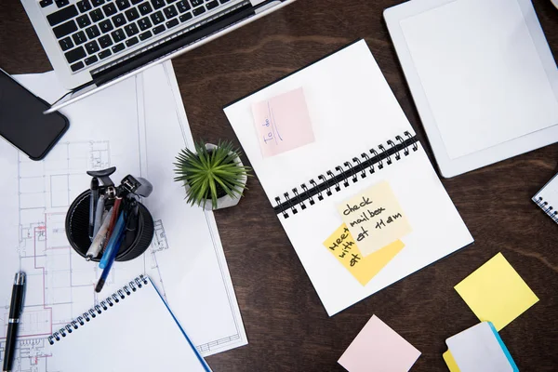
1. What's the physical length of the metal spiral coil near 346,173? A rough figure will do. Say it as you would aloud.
twenty centimetres
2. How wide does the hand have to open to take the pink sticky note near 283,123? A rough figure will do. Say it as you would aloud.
nine centimetres
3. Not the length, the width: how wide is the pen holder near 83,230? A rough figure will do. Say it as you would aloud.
eight centimetres
